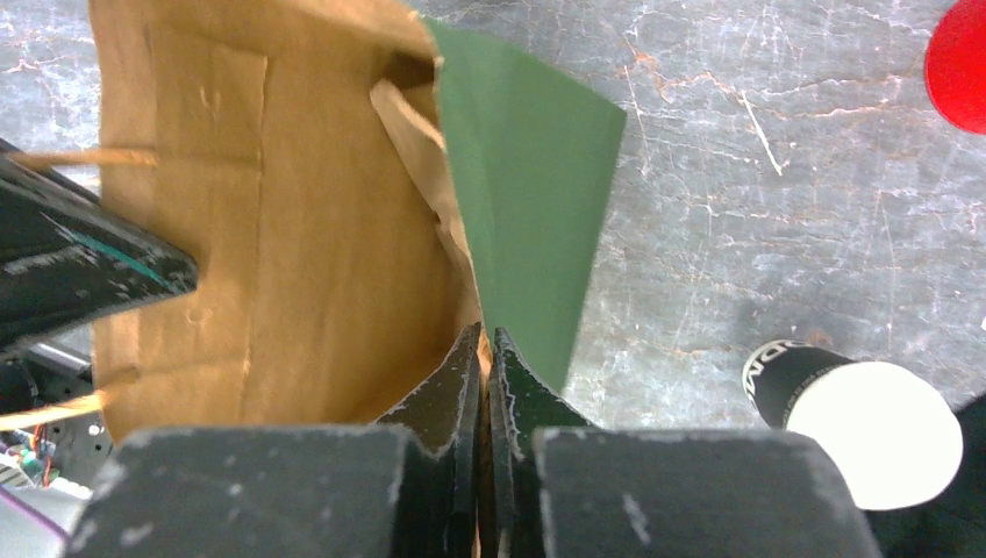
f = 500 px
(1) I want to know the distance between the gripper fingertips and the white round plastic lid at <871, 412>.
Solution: 26.9 centimeters
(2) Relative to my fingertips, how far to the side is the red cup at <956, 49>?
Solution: right by 31.8 centimeters
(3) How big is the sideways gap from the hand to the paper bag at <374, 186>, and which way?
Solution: left by 5.8 centimeters
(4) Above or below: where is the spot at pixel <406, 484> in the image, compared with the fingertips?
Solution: below
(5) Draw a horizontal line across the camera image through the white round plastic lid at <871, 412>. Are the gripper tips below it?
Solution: no
